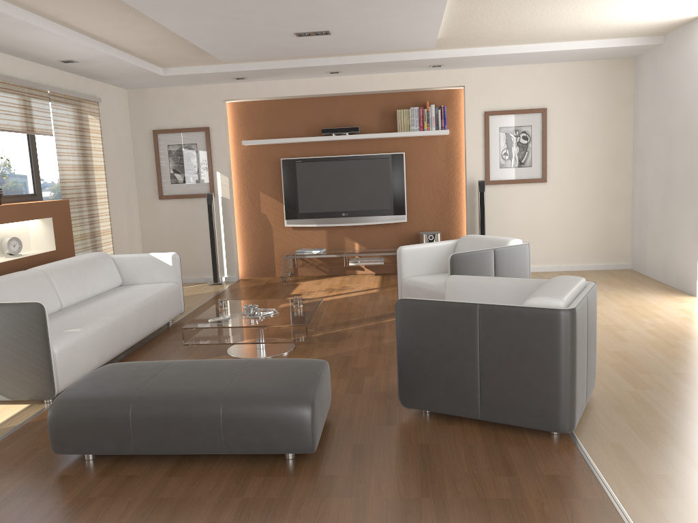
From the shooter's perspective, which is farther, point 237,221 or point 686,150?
point 237,221

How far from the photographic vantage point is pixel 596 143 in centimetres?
727

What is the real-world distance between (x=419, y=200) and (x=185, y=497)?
5760 millimetres

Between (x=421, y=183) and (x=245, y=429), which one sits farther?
(x=421, y=183)

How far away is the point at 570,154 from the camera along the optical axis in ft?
24.0

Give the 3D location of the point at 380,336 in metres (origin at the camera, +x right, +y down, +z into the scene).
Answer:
(0.25, 0.61, 4.94)

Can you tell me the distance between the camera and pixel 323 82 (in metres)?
7.44

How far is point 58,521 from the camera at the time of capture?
2433 mm

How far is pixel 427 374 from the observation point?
3193 mm

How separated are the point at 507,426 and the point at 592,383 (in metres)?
0.61

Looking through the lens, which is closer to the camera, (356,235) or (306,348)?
(306,348)

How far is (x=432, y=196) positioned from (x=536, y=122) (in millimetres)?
1538

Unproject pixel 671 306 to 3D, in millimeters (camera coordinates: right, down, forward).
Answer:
(2905, 409, 5452)

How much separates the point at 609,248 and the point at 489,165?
1807 mm

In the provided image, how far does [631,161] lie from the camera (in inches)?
286

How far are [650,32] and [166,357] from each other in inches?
220

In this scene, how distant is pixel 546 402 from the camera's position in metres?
2.90

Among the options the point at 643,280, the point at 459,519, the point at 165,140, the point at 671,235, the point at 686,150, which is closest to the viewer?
the point at 459,519

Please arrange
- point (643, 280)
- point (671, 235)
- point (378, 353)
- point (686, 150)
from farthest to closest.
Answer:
point (643, 280), point (671, 235), point (686, 150), point (378, 353)

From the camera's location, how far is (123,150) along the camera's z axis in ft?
24.6

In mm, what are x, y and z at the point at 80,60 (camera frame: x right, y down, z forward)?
(-2553, -1912, 5739)

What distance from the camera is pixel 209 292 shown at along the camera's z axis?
7204 mm

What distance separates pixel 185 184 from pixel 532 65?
4.53m
